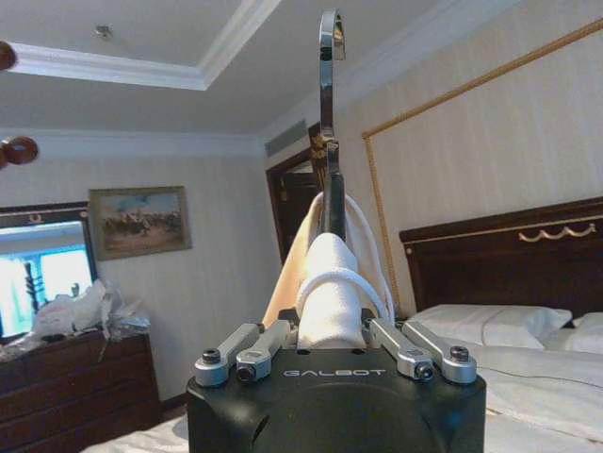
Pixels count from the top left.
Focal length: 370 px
### Distance, pixel (122, 161) to pixel (105, 23)? Report lengths in cm. A rough figure will do. Say it as you would aloud.
one hundred forty-nine centimetres

### Distance, pixel (396, 153) to pixel (62, 310)? Report lengths in cm. A rough figure will do. Say it as you would aloud.
two hundred sixty-nine centimetres

### Distance, pixel (30, 42) to pixel (85, 298)? Report lengths in cm. A rough figure will do. Say it as you would aloud.
one hundred seventy centimetres

